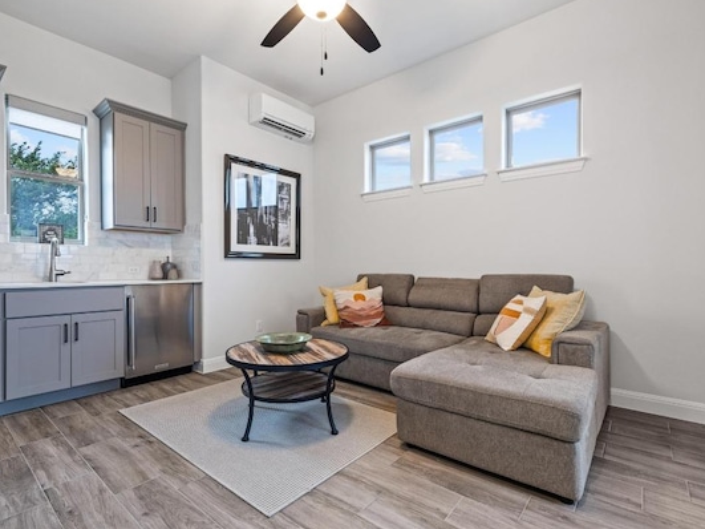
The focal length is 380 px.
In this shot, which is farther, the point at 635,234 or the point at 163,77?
the point at 163,77

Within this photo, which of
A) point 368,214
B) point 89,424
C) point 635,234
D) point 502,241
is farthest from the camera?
point 368,214

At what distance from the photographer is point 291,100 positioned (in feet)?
15.1

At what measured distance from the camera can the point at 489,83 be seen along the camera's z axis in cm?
349

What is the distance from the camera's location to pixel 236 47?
3512 mm

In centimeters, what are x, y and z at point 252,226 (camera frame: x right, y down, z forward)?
(-112, -42, 412)

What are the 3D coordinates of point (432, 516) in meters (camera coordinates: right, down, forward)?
(0.33, 1.05, 1.59)

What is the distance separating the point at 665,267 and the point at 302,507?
2.81 meters

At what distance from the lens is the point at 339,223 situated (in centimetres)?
457

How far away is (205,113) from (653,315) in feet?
13.5

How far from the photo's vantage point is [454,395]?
1951 millimetres

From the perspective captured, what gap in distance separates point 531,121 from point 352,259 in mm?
2232

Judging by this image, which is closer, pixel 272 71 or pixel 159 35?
pixel 159 35

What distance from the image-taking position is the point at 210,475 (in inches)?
72.2

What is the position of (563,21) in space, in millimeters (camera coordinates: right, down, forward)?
(1675, -1936, 3130)

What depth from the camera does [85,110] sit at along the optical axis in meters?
3.38

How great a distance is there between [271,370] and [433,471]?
0.99 metres

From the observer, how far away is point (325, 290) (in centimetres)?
374

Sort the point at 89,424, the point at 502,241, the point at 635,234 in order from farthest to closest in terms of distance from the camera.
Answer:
the point at 502,241
the point at 635,234
the point at 89,424

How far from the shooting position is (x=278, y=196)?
4.43m

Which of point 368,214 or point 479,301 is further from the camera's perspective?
point 368,214

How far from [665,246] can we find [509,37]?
2118 mm

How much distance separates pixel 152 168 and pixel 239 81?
1335 mm
